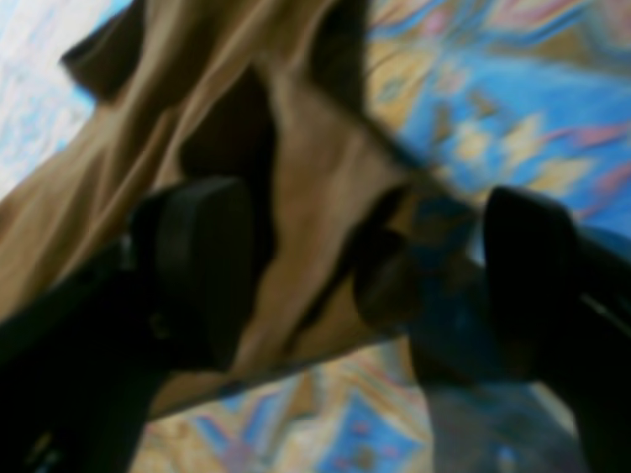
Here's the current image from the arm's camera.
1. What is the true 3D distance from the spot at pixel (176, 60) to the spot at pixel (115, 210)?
3.6 inches
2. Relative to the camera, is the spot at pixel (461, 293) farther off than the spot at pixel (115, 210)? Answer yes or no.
No.
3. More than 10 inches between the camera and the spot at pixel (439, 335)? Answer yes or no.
No.
